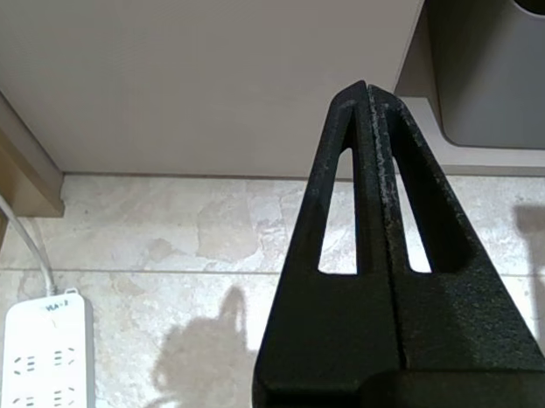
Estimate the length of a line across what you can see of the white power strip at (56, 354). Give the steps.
Physical size ≈ 10.6 cm
Opposite edges: (3, 354), (92, 354)
Size in pixels = 92 - 3 = 89 px
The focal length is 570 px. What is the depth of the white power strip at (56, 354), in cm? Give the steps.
Depth = focal length * physical size / size in pixels = 570 * 10.6 / 89 = 67.9 cm
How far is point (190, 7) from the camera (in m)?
0.491
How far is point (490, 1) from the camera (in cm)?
60.4
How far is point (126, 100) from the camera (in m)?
0.624
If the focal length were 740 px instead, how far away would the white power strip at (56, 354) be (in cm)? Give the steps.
Depth = focal length * physical size / size in pixels = 740 * 10.6 / 89 = 88.1 cm
